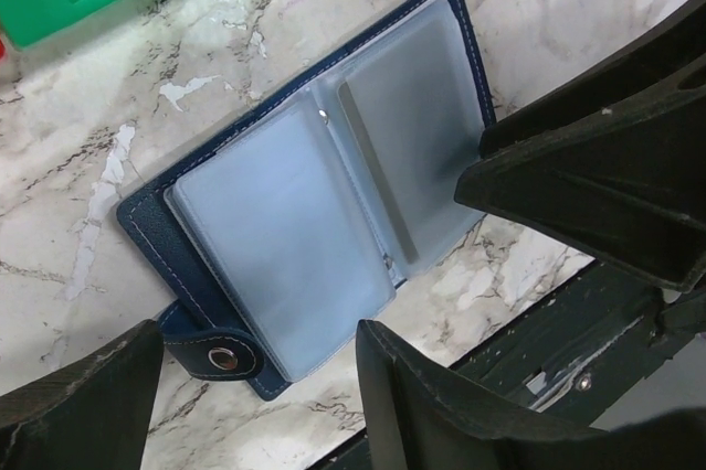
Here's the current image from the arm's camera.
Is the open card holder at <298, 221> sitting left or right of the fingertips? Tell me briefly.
Right, that's it.
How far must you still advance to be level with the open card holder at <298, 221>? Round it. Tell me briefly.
5 centimeters.
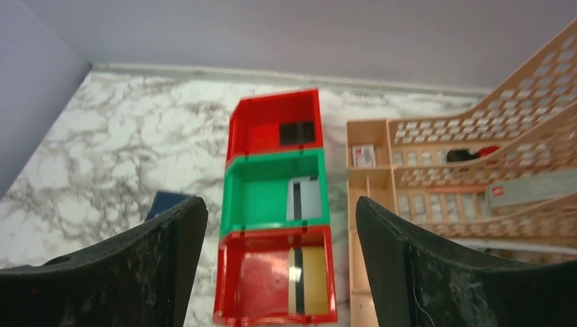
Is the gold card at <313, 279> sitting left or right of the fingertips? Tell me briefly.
Right, that's it.
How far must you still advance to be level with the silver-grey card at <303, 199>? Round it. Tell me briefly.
20 centimeters.
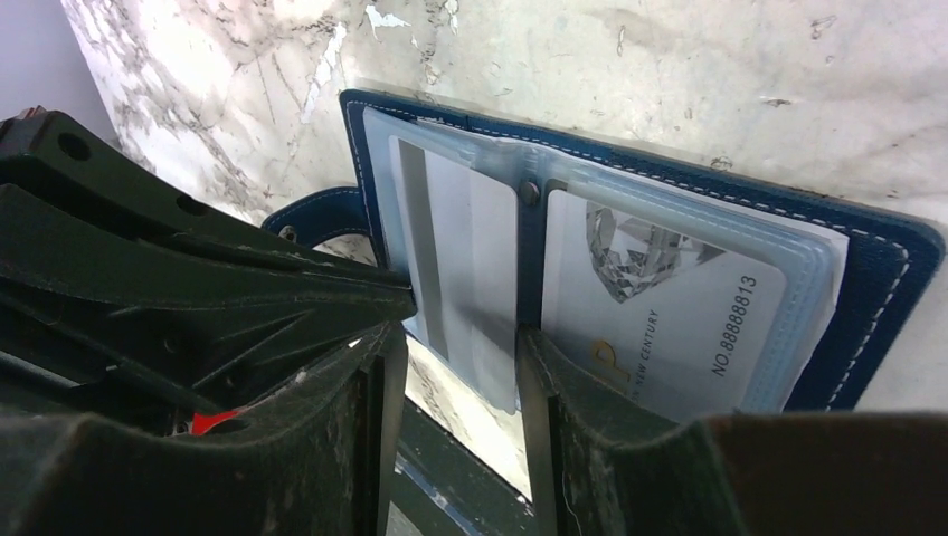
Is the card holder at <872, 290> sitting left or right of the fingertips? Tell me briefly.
Right, that's it.
